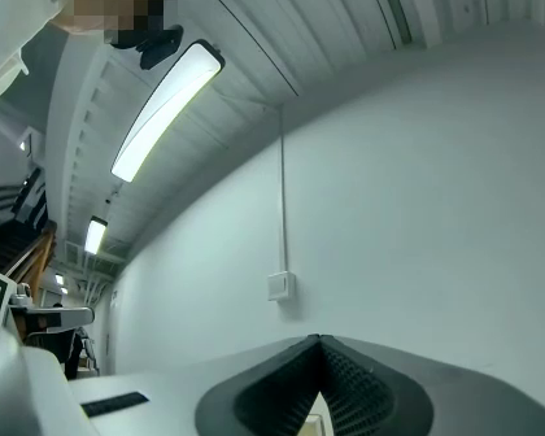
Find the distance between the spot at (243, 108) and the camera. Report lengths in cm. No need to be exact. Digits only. 138
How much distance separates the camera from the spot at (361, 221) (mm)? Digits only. 562
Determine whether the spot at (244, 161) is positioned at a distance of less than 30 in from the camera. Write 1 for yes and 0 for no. 0
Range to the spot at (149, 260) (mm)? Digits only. 1965
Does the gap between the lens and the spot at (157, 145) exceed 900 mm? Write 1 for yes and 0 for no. 1
